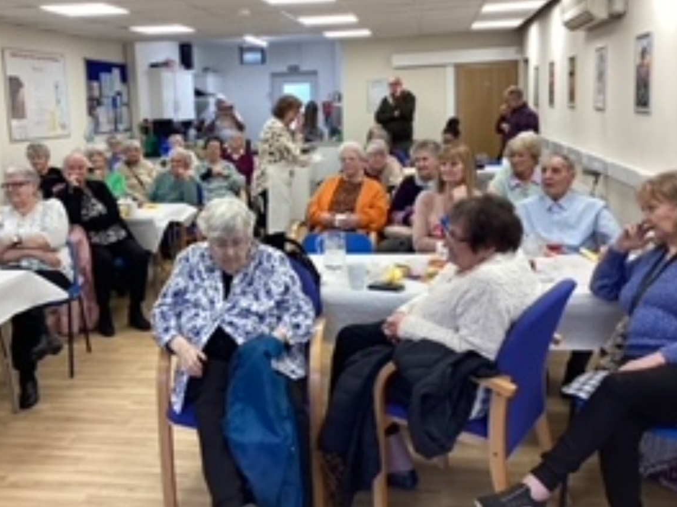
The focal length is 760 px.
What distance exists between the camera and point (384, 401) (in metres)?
2.33

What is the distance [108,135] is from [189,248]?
779cm

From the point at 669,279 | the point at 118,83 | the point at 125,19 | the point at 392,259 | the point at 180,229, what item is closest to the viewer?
the point at 669,279

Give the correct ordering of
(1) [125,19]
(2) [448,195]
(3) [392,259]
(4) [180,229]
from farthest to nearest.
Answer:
(1) [125,19] > (4) [180,229] > (2) [448,195] > (3) [392,259]

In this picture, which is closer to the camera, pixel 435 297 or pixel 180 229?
pixel 435 297

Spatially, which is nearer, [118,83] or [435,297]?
[435,297]

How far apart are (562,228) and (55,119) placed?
6.83 metres

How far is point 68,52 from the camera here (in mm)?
8950

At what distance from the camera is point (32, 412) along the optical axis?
3.48m

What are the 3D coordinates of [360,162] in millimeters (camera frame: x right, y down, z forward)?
(135, -564, 4696)

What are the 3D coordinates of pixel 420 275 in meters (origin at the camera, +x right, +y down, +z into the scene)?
(0.32, 0.08, 2.95)

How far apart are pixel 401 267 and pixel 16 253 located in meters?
2.09

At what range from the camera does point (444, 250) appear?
128 inches

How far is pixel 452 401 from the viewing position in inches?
85.1

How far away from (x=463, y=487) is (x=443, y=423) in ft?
2.29

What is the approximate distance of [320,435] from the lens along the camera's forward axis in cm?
237

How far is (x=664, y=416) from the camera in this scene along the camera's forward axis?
216 cm

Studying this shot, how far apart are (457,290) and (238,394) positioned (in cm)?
73

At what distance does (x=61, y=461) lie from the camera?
9.79 feet

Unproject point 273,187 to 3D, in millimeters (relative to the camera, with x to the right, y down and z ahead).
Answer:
(-578, -593, 6790)

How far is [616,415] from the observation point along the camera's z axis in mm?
2163

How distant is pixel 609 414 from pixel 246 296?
3.88 feet

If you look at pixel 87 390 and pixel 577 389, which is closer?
pixel 577 389
